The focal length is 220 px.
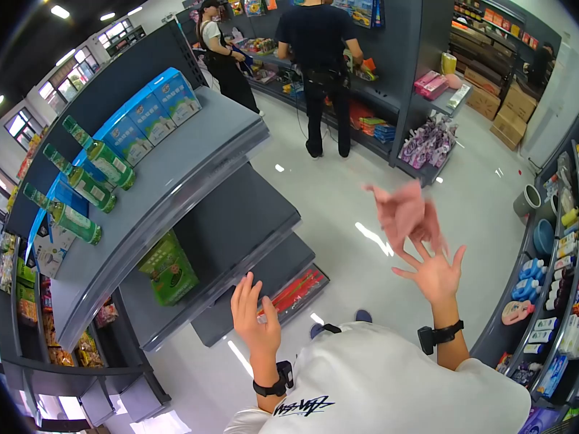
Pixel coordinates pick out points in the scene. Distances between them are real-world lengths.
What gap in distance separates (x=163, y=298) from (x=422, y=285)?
685mm

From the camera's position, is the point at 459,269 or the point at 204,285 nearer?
the point at 459,269

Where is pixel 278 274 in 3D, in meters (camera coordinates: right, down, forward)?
(-0.057, 0.290, 1.104)

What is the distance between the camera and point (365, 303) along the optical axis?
56.33 inches

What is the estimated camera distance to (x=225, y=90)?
93.81 inches

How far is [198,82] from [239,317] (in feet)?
1.817

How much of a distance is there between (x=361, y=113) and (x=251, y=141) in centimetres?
204.1

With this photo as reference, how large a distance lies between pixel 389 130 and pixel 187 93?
6.261ft

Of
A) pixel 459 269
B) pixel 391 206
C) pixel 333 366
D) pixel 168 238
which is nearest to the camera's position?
pixel 333 366

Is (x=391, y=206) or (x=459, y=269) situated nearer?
(x=459, y=269)

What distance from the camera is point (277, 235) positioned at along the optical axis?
23.59 inches

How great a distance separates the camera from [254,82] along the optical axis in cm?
288.7

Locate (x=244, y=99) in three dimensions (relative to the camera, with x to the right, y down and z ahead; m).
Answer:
(-0.582, -1.469, 2.471)

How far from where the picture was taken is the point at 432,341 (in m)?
0.372

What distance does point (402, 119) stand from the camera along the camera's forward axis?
4.540 ft

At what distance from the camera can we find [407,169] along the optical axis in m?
1.776

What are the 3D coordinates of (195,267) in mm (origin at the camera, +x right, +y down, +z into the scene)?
(-274, 146, 594)

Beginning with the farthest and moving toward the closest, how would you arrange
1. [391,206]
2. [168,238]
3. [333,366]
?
[168,238] → [391,206] → [333,366]

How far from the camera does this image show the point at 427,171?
170.4cm

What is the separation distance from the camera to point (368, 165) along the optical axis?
199.9 centimetres

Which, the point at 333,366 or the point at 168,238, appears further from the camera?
the point at 168,238

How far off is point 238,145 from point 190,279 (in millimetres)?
408

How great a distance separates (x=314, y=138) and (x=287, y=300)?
1.365 m
